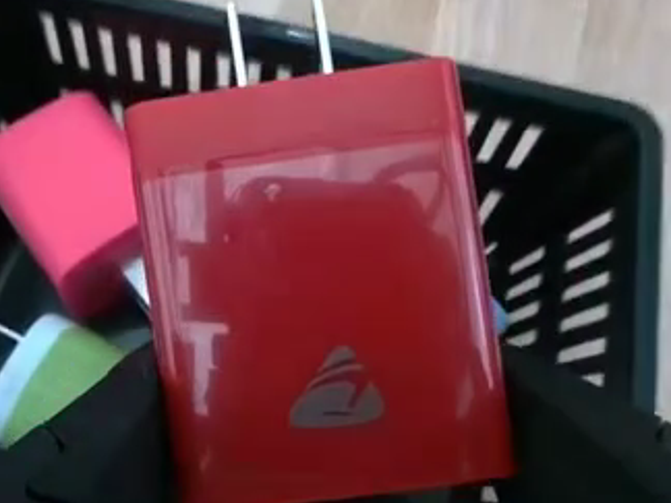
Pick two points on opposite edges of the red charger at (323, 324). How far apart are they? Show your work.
Real size ≈ 5.1 cm
Edge pixels: (287, 82), (349, 497)
Size in the image = √((349 − 287)² + (497 − 82)²) = 420 px
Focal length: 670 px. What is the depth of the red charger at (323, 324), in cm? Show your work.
Distance = focal length × real size ÷ size in the image = 670 × 5.1 ÷ 420 = 8.1 cm
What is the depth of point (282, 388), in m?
0.082
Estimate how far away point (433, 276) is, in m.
0.082
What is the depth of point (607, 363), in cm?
12.1
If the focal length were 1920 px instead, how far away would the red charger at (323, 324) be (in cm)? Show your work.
Distance = focal length × real size ÷ size in the image = 1920 × 5.1 ÷ 420 = 23.3 cm
